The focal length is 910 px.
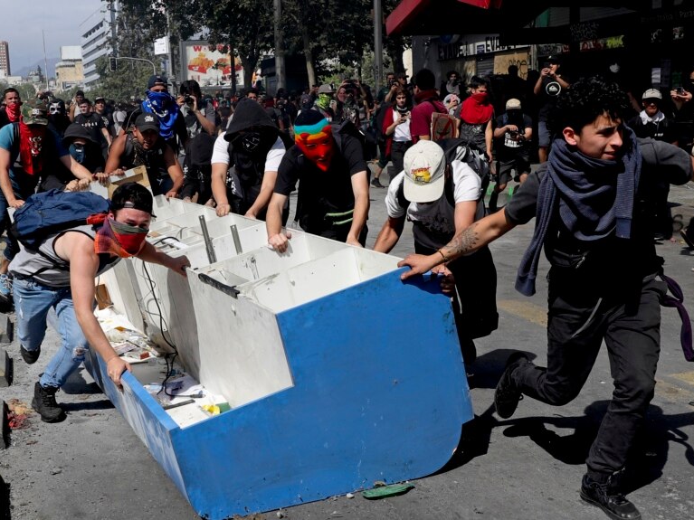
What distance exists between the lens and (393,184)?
5217 millimetres

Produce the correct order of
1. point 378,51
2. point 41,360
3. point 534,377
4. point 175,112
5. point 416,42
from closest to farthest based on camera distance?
point 534,377 < point 41,360 < point 175,112 < point 378,51 < point 416,42

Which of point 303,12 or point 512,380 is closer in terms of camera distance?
point 512,380

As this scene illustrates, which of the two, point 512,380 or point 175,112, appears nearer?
point 512,380

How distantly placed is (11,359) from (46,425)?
155 centimetres

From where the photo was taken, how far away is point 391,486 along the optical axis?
14.1 ft

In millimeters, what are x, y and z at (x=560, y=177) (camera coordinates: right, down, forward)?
(904, -349, 3812)

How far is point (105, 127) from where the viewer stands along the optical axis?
17443mm

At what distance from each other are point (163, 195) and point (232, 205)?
33.3 inches

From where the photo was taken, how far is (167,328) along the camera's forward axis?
5.97m

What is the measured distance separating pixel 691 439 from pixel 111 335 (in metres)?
4.19

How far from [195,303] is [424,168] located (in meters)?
1.49

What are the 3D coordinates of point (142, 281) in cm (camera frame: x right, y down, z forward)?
(-142, 15, 636)

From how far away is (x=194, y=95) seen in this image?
12655 millimetres

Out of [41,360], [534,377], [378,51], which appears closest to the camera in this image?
[534,377]

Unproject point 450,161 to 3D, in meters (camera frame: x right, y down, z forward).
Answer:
(0.58, -0.55, 5.05)

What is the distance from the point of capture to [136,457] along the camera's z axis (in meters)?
4.90

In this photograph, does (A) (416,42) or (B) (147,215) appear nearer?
(B) (147,215)

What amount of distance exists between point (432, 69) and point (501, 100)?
15.6m

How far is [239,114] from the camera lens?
23.2ft

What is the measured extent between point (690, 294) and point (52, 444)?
5545 millimetres

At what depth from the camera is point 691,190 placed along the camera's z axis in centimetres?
1246

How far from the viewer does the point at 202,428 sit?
154 inches
